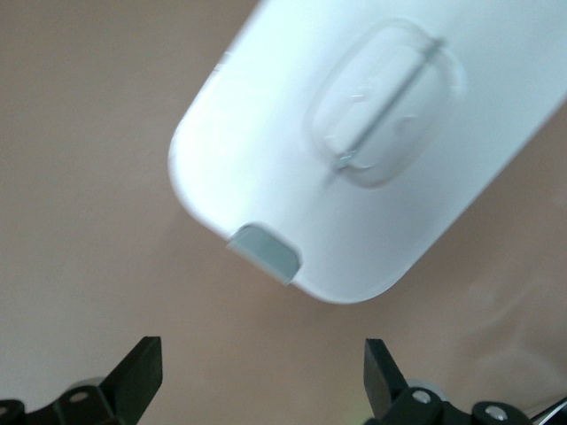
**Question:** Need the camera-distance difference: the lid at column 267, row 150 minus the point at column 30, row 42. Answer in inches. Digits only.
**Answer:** -2.7

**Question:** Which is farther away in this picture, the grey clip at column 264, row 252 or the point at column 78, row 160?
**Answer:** point at column 78, row 160

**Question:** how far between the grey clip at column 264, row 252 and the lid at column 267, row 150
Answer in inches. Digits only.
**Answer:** 3.4

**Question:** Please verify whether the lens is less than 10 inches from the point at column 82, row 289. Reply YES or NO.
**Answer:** NO.

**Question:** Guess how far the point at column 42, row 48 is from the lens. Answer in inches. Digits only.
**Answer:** 14.0

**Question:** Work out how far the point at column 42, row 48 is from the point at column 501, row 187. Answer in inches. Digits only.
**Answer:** 22.4

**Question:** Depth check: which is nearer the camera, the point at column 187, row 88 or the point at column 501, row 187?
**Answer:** point at column 187, row 88

